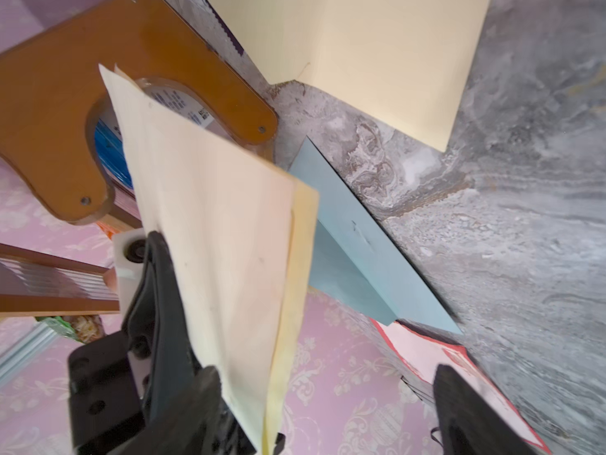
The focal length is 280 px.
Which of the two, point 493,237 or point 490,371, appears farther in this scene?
point 490,371

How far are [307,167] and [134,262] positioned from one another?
16.4 cm

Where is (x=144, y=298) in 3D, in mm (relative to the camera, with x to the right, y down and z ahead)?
(-79, 33, 147)

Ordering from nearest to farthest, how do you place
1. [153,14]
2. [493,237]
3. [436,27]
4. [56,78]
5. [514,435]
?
[514,435]
[436,27]
[493,237]
[56,78]
[153,14]

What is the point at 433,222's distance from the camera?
0.183 m

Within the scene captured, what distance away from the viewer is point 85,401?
150 mm

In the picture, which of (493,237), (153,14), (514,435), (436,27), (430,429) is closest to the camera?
(514,435)

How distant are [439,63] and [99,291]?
54.8 cm

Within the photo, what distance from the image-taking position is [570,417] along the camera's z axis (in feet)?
0.709

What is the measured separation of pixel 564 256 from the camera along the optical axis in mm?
124

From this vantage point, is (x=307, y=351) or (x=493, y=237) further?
(x=307, y=351)

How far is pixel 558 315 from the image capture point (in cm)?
15.2

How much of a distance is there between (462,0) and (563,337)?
185 millimetres

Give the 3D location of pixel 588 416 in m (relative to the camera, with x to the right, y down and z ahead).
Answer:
(0.216, 0.133, 0.196)

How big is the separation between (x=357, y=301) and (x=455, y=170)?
9.47 inches

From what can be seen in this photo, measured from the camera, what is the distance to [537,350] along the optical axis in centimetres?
19.0

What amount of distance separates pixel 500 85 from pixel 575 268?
0.300ft

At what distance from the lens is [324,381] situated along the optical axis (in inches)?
29.47

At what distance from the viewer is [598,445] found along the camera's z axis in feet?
0.697

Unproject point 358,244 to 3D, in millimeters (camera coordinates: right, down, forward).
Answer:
(63, 18, 309)

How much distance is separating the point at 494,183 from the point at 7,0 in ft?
1.457

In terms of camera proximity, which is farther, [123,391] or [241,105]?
[241,105]

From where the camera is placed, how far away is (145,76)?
24.7 centimetres
